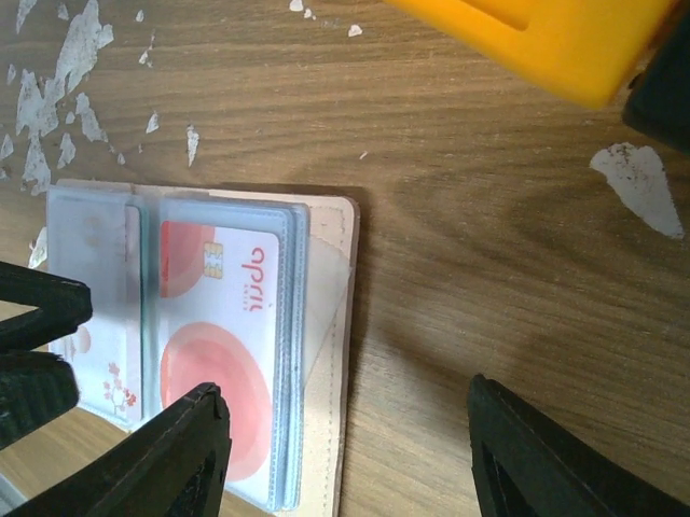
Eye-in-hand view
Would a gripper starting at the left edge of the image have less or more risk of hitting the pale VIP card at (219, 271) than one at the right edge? more
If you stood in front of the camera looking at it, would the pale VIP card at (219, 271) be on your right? yes
